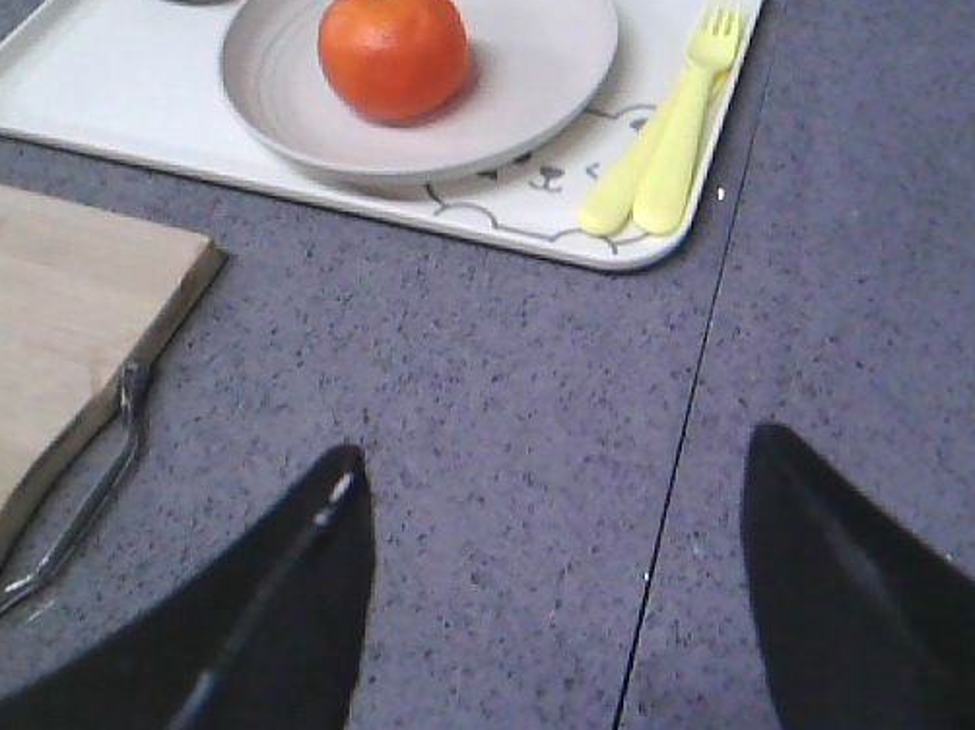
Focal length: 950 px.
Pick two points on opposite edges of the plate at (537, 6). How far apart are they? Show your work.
True size ≈ 19.4 cm
Edge pixels: (224, 84), (617, 19)
Size in the image = √((617 − 224)² + (84 − 19)²) = 398 px
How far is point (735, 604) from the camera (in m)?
0.315
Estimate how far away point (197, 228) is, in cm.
43.6
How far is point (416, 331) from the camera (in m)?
0.393
